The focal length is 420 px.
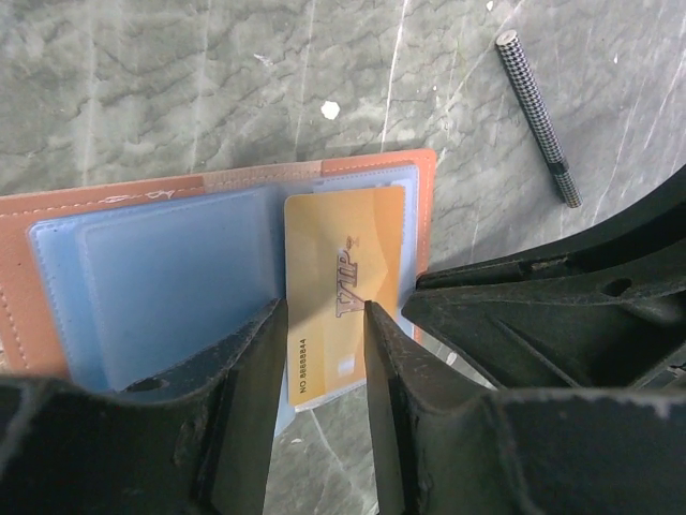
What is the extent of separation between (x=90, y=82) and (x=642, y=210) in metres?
0.186

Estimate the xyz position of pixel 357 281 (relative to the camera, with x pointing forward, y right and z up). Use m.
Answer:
(0.170, 0.006, -0.009)

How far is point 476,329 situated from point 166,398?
132 millimetres

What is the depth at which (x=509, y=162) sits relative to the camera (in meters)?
0.226

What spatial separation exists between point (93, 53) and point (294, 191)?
7.0 cm

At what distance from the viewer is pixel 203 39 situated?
0.122 m

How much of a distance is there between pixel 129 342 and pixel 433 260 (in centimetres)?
14.0

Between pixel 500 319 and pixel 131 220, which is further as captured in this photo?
pixel 500 319

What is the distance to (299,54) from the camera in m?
0.140

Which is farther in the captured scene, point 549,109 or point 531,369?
point 549,109

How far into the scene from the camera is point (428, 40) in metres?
0.170

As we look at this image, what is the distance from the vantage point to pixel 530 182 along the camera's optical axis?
9.58 inches

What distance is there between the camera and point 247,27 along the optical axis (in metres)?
0.128

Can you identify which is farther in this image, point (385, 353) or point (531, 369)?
point (531, 369)

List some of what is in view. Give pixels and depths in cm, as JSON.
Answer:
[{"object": "orange-amber plastic card", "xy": [341, 269], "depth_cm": 16.4}]

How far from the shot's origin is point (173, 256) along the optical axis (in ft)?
0.428

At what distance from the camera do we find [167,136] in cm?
12.3

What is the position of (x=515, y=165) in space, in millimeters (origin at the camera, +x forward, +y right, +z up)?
(229, 95, 52)
